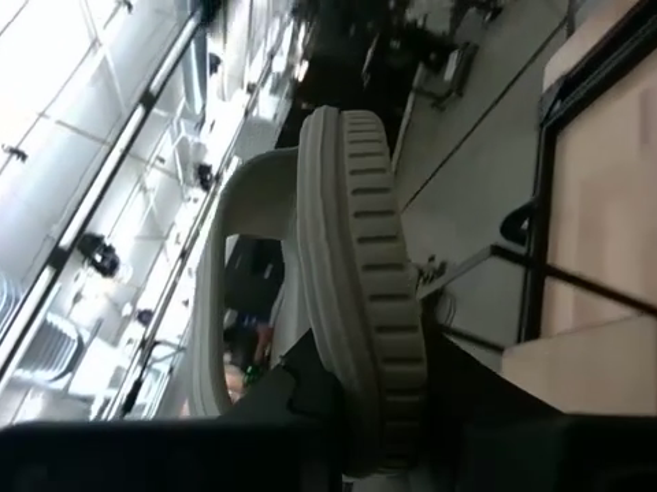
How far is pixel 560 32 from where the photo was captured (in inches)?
105.62

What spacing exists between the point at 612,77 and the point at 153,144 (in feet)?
14.655

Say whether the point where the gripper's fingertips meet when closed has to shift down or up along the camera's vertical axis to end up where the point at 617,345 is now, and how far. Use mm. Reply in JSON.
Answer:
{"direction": "down", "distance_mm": 59}

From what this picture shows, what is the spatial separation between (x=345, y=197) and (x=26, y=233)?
3624 millimetres

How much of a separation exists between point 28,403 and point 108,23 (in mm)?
3035

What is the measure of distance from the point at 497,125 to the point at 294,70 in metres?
2.477

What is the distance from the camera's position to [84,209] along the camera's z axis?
104.46 inches

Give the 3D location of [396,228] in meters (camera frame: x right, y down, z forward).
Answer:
(0.012, -0.003, 0.080)

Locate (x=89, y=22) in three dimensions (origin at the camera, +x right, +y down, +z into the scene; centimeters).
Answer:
(-174.1, -163.0, 319.6)

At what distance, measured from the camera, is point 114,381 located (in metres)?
4.059

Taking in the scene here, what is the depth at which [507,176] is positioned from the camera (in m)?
2.730

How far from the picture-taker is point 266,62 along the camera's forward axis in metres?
4.736

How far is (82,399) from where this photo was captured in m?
3.858

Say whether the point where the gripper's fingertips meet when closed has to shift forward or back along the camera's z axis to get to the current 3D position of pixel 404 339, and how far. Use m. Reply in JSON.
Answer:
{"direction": "back", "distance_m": 0.038}

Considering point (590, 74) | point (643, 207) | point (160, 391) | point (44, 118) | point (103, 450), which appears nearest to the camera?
point (103, 450)

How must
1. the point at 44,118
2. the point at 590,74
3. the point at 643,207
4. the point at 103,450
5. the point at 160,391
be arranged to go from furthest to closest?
1. the point at 160,391
2. the point at 44,118
3. the point at 590,74
4. the point at 643,207
5. the point at 103,450

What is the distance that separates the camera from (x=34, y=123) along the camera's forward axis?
2.963m

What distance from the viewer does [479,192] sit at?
3.076 metres

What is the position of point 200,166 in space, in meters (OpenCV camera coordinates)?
(-1.355, -0.845, 4.677)

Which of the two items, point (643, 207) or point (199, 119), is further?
point (199, 119)

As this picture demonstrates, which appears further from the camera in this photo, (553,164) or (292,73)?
(292,73)

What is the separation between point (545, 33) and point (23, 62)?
10.986 feet

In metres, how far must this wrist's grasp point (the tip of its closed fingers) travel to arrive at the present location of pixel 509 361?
0.431

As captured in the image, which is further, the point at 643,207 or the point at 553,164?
the point at 553,164

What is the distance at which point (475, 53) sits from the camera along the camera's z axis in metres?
4.215

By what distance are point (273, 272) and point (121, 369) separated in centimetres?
200.3

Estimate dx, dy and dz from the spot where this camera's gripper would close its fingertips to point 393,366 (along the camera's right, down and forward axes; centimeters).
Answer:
(0.1, -0.1, -3.8)
